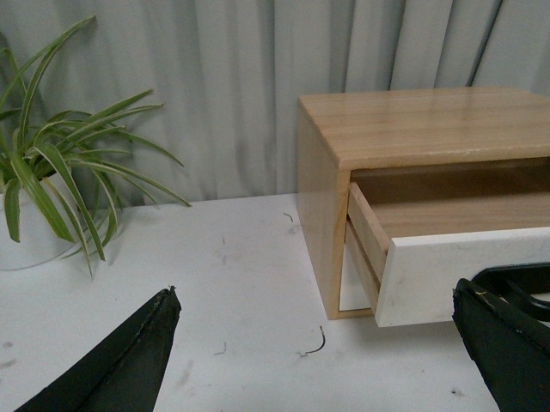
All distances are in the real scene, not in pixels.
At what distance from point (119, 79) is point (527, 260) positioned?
564mm

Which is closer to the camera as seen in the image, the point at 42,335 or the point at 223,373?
the point at 223,373

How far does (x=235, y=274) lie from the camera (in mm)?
493

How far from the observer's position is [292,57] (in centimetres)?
54.1

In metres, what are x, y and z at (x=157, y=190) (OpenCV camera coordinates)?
(-0.221, -0.037, 0.645)

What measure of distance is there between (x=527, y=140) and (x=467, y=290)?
0.315 metres

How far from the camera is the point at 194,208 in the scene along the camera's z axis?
0.657 meters

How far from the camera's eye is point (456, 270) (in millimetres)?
232

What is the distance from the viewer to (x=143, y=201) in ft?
2.167

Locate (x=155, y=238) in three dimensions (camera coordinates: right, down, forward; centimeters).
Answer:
(-20.1, 4.6, 57.5)

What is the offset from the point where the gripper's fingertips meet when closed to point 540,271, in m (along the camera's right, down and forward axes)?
(0.173, 0.020, 0.130)

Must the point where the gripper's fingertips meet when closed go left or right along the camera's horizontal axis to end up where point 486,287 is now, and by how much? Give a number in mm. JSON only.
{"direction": "right", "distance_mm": 139}

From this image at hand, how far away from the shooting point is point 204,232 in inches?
23.09

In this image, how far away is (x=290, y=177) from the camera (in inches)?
25.85

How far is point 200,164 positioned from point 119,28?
24.1 cm

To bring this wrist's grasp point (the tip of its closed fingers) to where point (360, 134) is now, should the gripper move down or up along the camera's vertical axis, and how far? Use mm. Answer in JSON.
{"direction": "up", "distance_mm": 102}

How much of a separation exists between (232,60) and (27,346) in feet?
1.552

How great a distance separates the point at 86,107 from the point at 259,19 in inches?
12.04

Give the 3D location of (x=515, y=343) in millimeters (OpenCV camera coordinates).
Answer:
(55, 30, 78)

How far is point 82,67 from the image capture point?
513 millimetres

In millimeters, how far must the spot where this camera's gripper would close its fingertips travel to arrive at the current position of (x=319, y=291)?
368

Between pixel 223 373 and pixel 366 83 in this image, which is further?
pixel 366 83

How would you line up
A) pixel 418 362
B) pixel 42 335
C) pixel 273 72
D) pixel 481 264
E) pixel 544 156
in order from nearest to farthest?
pixel 481 264 < pixel 544 156 < pixel 418 362 < pixel 42 335 < pixel 273 72

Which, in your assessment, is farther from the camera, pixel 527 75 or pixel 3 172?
pixel 527 75

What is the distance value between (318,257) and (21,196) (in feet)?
1.298

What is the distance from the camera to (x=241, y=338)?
394 mm

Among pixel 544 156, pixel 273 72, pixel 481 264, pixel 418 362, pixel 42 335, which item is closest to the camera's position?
pixel 481 264
